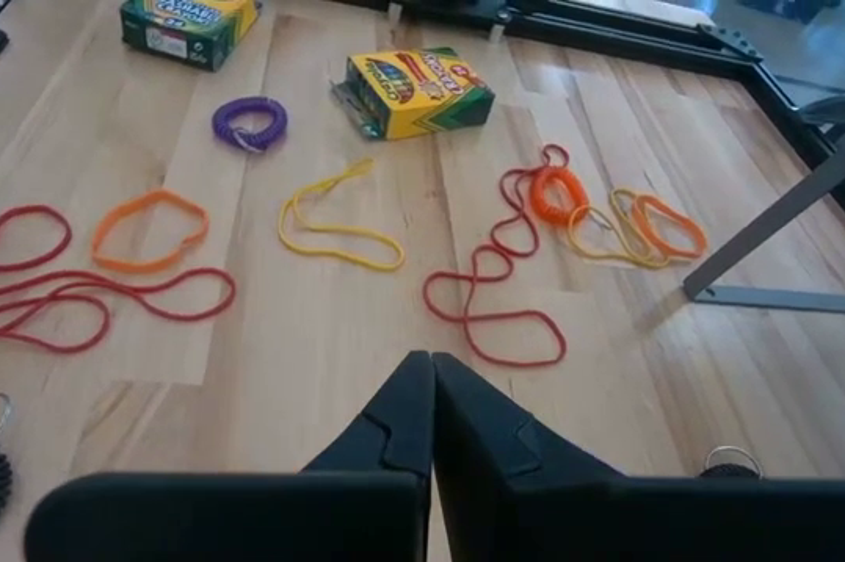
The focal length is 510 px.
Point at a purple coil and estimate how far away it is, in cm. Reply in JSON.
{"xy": [245, 140], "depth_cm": 34.5}
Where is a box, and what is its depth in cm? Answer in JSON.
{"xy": [185, 30], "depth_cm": 37.1}
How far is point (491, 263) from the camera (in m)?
0.329
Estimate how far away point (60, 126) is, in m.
0.323
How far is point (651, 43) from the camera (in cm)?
55.5
